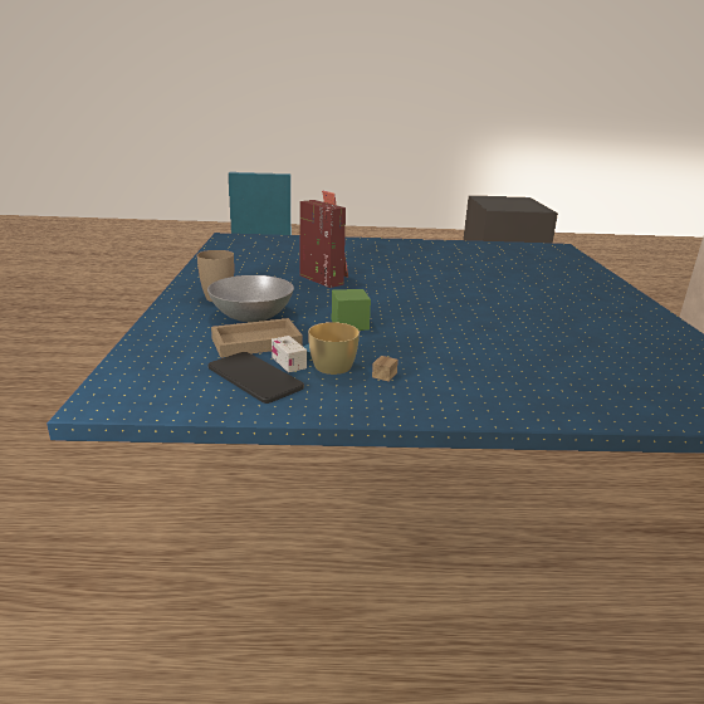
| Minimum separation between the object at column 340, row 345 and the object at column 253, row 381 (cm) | 4.7 |
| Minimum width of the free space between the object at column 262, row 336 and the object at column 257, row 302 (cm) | 2.0 |
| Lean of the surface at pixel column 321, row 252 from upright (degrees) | 0 |
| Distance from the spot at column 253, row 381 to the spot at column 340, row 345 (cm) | 14.1 |
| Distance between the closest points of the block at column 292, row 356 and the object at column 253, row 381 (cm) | 1.2 |
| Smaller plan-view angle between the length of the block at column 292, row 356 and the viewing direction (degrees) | 33 |
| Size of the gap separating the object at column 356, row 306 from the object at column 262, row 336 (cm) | 8.2 |
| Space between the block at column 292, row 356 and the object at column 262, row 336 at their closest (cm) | 1.9 |
